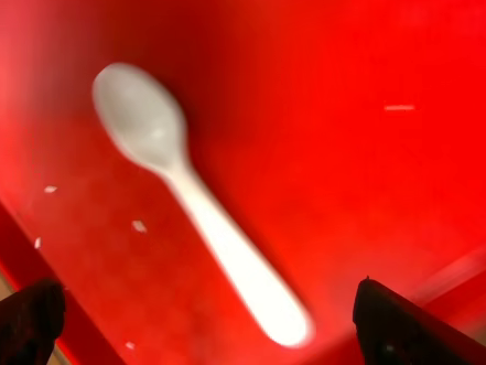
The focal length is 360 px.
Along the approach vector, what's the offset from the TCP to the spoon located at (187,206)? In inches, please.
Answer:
3.0
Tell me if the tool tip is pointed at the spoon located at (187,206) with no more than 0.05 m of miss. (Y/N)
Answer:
Y
